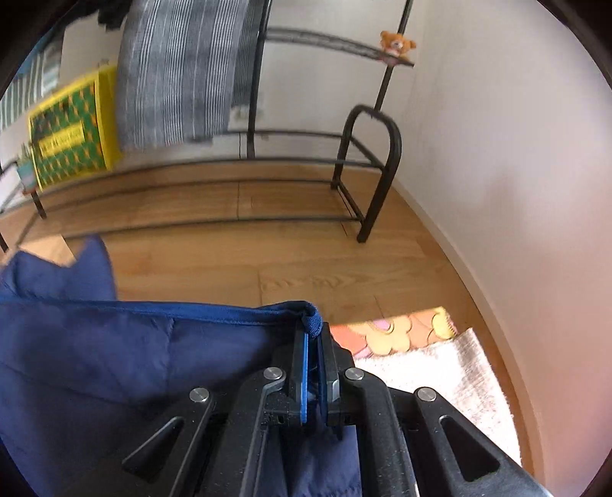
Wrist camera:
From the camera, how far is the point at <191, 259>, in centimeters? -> 58.7 cm
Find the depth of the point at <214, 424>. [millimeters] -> 59 mm
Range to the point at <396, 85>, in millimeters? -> 755 mm
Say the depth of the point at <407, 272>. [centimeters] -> 70.2 cm
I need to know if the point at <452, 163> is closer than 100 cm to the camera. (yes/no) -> yes
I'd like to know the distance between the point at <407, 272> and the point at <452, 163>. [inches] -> 18.4 in
